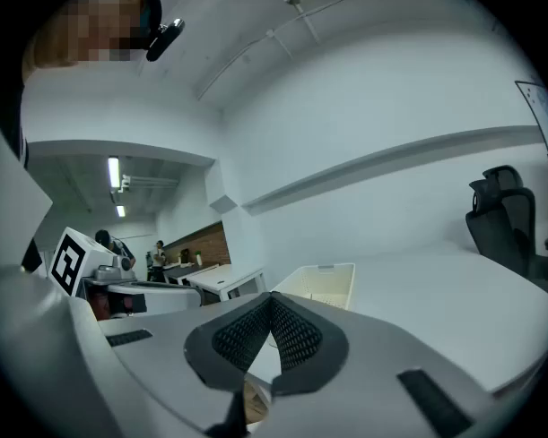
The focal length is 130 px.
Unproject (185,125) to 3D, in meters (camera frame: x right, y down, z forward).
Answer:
(-1.029, -1.099, 1.240)

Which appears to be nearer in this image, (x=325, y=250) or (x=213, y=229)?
(x=325, y=250)

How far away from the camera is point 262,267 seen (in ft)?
4.54

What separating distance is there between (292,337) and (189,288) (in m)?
0.13

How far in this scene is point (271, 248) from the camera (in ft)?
5.08

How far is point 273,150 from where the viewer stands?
51.30 inches

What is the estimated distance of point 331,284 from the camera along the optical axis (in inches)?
20.62

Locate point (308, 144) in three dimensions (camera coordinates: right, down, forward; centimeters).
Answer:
(30.3, -66.4, 110.8)

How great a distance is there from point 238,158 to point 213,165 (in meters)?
0.33

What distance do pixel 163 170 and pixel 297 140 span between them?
122.35 inches

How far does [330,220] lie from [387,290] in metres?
0.81

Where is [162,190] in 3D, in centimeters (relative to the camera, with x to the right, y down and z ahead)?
(-323.4, -86.3, 326.1)

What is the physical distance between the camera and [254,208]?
5.402ft

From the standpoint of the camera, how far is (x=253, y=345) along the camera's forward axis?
0.07m

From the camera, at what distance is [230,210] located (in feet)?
5.50

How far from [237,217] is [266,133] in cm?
101.0

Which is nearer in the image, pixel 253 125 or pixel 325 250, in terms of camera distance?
pixel 325 250

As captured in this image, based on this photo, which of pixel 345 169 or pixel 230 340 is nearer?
pixel 230 340

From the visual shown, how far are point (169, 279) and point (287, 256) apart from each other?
8.643 ft

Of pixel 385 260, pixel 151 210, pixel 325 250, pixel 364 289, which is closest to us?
pixel 364 289

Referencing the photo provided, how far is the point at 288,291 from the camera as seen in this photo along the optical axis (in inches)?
19.11

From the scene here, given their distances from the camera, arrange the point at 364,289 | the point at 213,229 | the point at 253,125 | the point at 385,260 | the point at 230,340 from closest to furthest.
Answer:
the point at 230,340, the point at 364,289, the point at 385,260, the point at 253,125, the point at 213,229

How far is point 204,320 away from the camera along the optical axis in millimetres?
60
